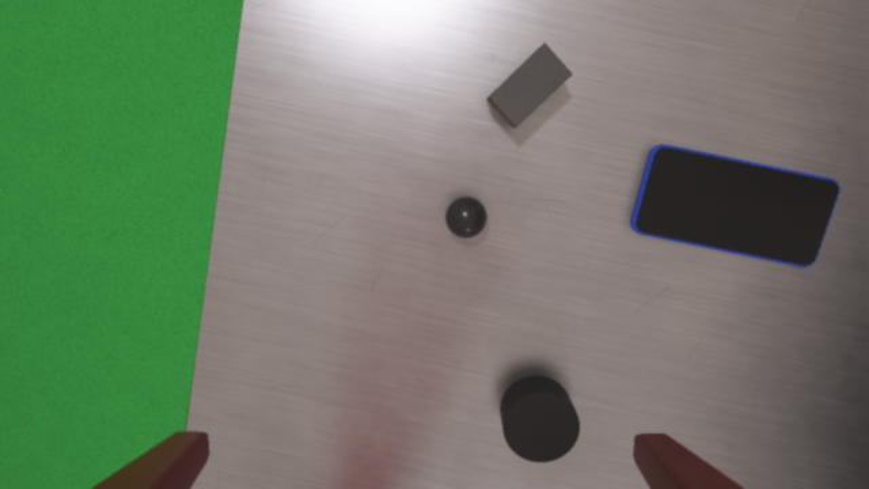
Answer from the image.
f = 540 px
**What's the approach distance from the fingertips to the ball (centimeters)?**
29.7 cm

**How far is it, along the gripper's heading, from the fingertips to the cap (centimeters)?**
29.5 cm

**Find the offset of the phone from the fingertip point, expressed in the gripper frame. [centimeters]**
right 22.7 cm; up 0.5 cm; forward 30.9 cm

